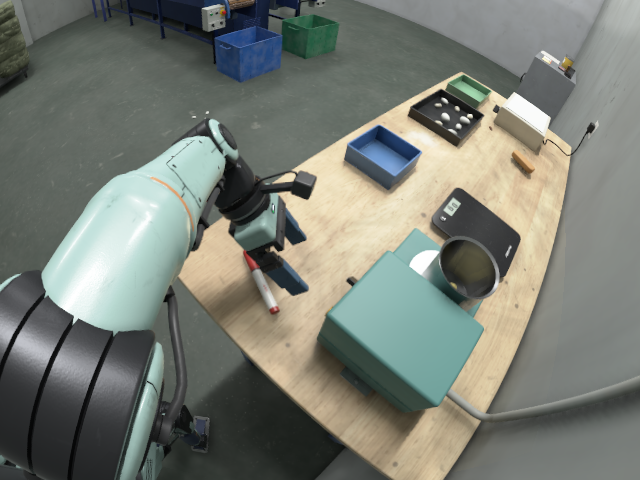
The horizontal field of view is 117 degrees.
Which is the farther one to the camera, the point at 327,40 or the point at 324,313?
the point at 327,40

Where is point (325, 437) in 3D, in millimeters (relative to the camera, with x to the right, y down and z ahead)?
(24, 846, 1156)

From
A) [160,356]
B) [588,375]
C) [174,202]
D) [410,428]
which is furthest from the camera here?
[410,428]

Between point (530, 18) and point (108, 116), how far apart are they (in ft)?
18.776

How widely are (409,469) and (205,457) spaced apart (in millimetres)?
1047

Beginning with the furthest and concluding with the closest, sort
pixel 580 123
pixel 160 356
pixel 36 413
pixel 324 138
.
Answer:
pixel 324 138 → pixel 580 123 → pixel 160 356 → pixel 36 413

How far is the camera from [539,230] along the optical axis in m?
0.732

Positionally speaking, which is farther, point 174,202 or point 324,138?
point 324,138

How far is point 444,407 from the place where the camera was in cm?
46.3

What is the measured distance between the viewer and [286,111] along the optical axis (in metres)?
2.353

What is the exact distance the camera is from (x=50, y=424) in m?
0.064

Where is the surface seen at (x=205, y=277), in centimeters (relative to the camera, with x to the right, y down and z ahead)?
(-21.2, 6.9, 54.9)

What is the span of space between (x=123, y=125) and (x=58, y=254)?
2.669 m

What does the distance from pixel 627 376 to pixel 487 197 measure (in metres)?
0.636

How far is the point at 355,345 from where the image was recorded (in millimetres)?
400

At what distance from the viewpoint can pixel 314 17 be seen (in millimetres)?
3041

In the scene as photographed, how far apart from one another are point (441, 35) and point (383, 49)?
78.63 inches

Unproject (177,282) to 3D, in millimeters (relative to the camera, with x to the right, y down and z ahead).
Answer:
(-723, 216, 1465)

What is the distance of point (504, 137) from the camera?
973 millimetres

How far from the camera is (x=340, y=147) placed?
0.793 metres

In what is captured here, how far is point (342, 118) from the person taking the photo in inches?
93.82

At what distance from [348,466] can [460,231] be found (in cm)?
85.7

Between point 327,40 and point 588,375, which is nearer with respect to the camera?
point 588,375
